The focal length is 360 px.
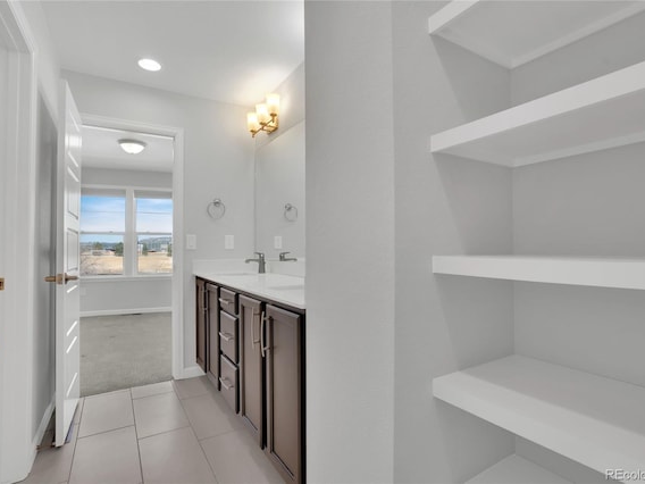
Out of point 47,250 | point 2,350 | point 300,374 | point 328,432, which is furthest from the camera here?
point 47,250

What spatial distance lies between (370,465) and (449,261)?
0.54m

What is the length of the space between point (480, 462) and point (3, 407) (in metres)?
2.05

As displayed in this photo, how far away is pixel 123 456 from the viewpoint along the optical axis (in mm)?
1860

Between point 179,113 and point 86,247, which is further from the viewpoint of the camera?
point 86,247

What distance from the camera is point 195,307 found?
3.10 m

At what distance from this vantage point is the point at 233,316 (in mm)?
2117

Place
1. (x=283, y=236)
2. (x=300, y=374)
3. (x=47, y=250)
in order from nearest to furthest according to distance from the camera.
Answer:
(x=300, y=374), (x=47, y=250), (x=283, y=236)

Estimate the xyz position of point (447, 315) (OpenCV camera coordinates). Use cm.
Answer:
(32, 19, 91)

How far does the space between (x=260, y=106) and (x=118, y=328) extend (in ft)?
11.9

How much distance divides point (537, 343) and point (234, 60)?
2.61 metres

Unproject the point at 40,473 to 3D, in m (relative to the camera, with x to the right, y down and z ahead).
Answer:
(-1.39, 1.13, 1.73)

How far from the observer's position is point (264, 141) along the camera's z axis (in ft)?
10.9

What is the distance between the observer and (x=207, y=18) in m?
2.15

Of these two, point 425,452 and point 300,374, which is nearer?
point 425,452

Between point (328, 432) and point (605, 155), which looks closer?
point (605, 155)

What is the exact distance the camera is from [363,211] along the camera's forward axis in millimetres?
917

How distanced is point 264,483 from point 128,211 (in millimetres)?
5575

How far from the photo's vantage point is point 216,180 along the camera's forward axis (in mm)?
3275

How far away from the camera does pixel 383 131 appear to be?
0.85 meters

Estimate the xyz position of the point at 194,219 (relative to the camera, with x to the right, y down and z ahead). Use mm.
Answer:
(-1136, -197, 3156)

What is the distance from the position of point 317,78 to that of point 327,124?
0.17 metres

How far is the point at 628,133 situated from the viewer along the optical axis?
79 centimetres
